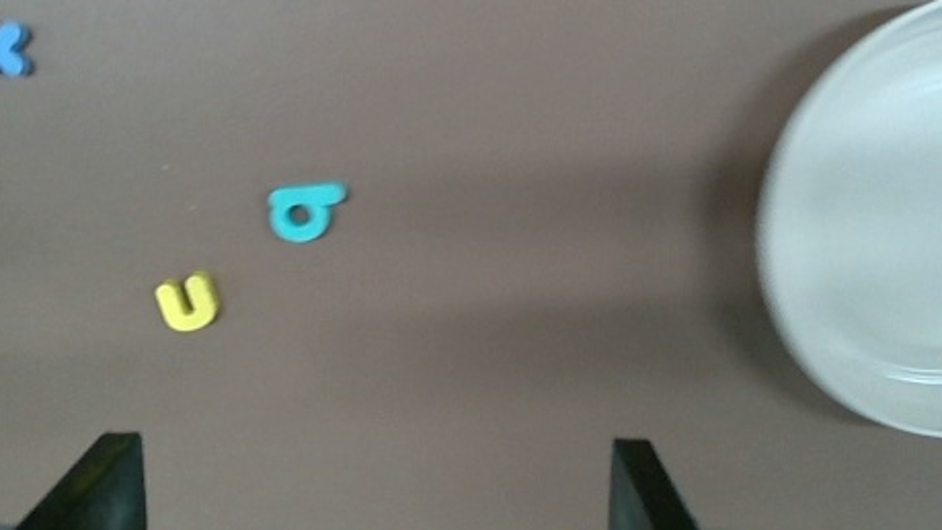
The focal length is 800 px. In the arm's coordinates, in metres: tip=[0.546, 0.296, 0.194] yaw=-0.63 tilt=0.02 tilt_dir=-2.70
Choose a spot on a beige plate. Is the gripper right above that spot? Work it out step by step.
Beige plate: pixel (934, 212)
Where the gripper would land: (411, 241)
Error right in the picture ~ 0.236 m
Error up in the picture ~ 0.010 m
Picture right, in the arm's axes = (cos(yaw), sin(yaw)) = (cos(-0.63), sin(-0.63)) = (0.808, -0.589)
Picture up, in the arm's axes = (-sin(yaw), cos(yaw)) = (0.589, 0.808)
Move = error right * picture right + error up * picture up = 0.236 * (0.808, -0.589) + 0.010 * (0.589, 0.808) = (0.197, -0.131) m
Target = tip + move = (0.546, 0.296) + (0.197, -0.131) = (0.743, 0.165) m
Distance to move = sqrt(0.197**2 + (-0.131)**2) = 0.237 m
Lined up (within 0.02 m)? 0.237 >= 0.02, so no
